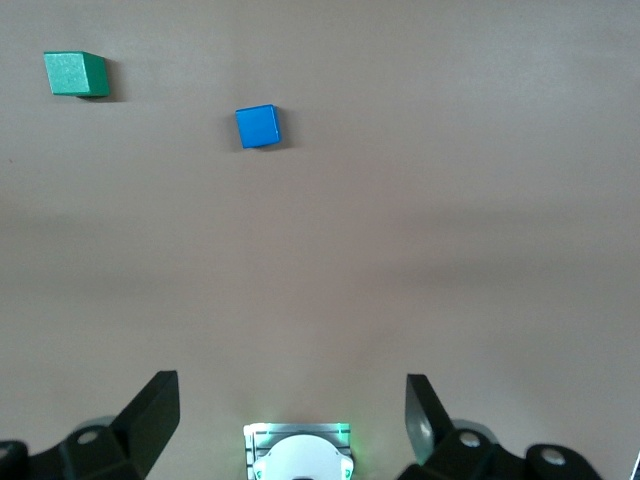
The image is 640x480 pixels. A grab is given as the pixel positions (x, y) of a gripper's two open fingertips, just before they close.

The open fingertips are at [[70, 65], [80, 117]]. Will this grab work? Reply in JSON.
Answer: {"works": false, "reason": "finger_hits_object"}

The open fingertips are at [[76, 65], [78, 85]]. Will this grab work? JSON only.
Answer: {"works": false, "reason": "too_narrow"}

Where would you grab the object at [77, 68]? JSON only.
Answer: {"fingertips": [[72, 48], [82, 101]]}

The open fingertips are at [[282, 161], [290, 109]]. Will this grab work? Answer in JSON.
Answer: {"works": false, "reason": "slips"}

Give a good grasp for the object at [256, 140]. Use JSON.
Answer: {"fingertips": [[235, 130], [287, 122]]}

